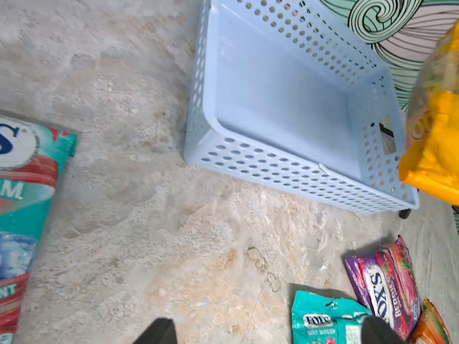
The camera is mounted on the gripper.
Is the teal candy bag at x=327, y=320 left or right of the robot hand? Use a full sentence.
To line up with the teal candy bag at x=327, y=320, the gripper must shift right.
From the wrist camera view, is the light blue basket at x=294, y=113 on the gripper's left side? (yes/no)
no
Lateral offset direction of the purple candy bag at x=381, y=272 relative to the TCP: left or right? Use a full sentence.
From the hand's current position, the purple candy bag at x=381, y=272 is to the right.
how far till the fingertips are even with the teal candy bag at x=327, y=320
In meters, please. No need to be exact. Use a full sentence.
The approach depth from the fingertips to the teal candy bag at x=327, y=320 is about 0.14m.
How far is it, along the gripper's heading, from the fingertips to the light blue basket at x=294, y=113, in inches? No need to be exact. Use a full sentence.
Depth-wise, along the approach, the light blue basket at x=294, y=113 lies in front of the fingers by 13in.
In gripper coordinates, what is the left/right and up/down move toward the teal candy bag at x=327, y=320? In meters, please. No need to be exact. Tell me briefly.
Move 0.07m right and 0.18m down.
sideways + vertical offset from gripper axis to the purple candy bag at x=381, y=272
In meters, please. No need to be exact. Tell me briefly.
Shift 0.16m right and 0.19m down.
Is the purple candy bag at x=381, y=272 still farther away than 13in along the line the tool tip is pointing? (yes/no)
no
